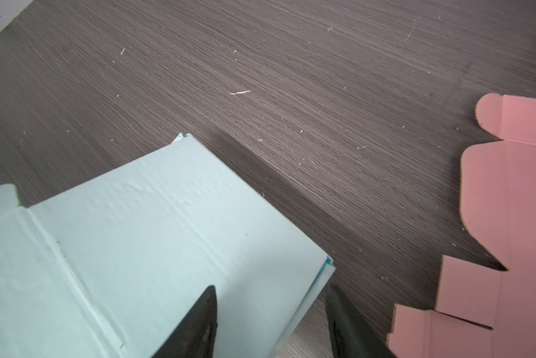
from the fingertips, is the pink cardboard cut-out at (505, 163) under 9 centimeters away
Nope

